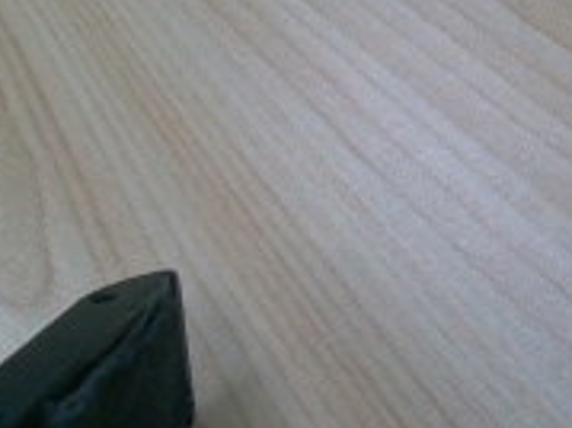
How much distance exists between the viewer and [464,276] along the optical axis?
0.107 metres

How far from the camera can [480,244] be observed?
0.109 meters

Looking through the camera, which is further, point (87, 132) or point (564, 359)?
point (87, 132)

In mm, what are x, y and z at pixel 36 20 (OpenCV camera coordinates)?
(-48, -38, 151)

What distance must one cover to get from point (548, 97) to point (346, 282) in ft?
0.169

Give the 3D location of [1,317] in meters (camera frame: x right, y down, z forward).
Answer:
(-0.043, 0.016, 0.117)

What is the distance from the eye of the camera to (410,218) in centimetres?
11.4

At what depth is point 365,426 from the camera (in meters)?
0.098

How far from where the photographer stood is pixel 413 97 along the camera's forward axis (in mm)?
127

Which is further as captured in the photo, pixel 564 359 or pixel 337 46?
pixel 337 46

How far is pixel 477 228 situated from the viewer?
0.111 m

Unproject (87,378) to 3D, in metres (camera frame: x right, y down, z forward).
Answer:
(-0.018, 0.015, 0.068)

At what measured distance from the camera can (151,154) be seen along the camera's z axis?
12.9 cm

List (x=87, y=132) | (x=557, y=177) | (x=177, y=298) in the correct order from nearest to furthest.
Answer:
(x=177, y=298), (x=557, y=177), (x=87, y=132)

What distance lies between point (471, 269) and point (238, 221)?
0.039 meters

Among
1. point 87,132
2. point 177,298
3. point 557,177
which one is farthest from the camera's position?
point 87,132

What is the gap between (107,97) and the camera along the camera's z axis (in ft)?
0.451

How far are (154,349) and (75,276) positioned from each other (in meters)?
0.042

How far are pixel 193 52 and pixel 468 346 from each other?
3.06 inches

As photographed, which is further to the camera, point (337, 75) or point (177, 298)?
point (337, 75)

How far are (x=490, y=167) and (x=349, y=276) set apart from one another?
0.103ft

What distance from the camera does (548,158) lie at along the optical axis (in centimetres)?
11.6

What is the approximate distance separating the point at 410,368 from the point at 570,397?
0.024 m
